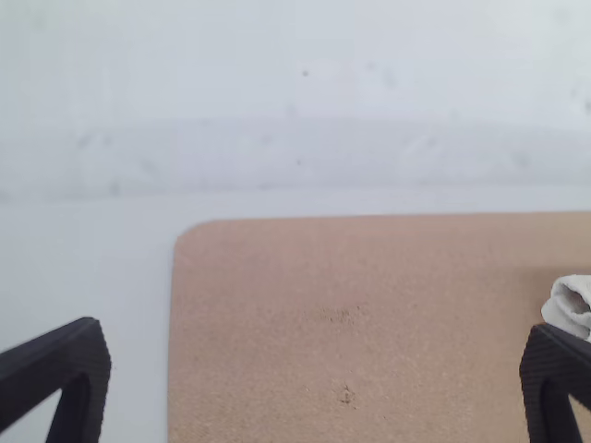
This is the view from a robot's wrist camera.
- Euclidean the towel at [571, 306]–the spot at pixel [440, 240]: 143 millimeters
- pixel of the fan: not found
